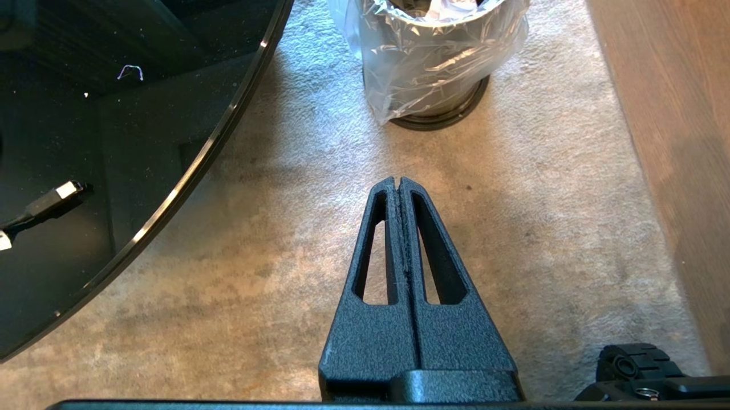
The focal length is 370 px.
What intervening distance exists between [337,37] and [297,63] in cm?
9.1

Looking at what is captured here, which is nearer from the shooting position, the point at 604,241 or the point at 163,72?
the point at 163,72

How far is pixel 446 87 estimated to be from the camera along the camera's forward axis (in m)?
0.463

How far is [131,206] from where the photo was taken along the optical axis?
0.265m

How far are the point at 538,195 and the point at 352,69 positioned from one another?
0.407 m

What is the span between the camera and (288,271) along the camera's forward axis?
0.668m

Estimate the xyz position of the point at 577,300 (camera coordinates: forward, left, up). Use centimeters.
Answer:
(62.4, -36.0, -14.9)

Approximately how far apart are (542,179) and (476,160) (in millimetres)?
118

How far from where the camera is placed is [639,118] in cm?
64.8

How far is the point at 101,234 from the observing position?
0.266 meters

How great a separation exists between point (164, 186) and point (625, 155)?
0.711 metres

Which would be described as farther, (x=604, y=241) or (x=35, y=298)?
(x=604, y=241)

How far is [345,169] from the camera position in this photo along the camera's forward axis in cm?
68.0

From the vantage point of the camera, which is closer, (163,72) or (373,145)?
(163,72)

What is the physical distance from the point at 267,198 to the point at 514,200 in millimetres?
440

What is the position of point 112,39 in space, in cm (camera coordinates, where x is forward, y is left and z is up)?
(28.2, 19.1, 13.3)

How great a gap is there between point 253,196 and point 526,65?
1.813 ft

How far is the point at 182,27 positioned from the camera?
10.88 inches

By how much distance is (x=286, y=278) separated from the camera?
667 millimetres

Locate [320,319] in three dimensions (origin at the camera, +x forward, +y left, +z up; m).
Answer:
(0.655, 0.075, -0.188)

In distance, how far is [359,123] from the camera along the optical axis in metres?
0.688
